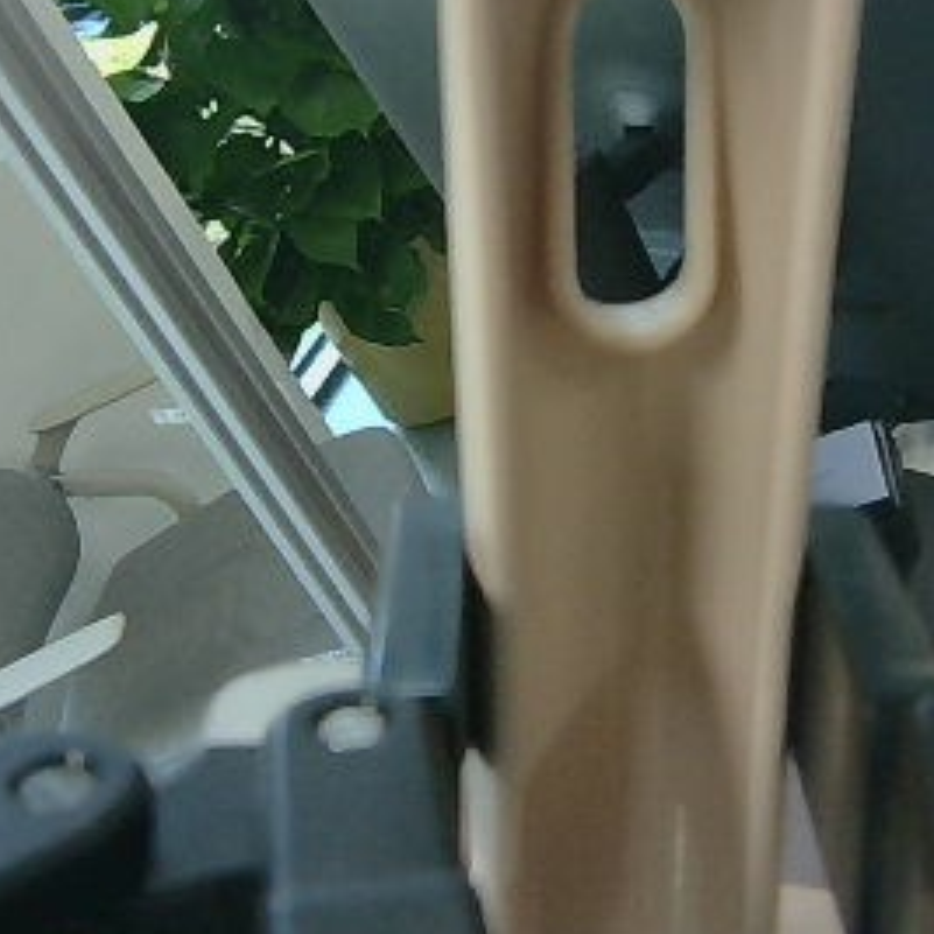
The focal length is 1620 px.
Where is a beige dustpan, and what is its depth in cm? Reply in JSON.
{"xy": [641, 428], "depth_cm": 14.9}
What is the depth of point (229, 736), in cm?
11.9
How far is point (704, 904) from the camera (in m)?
0.164
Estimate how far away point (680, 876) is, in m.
0.165
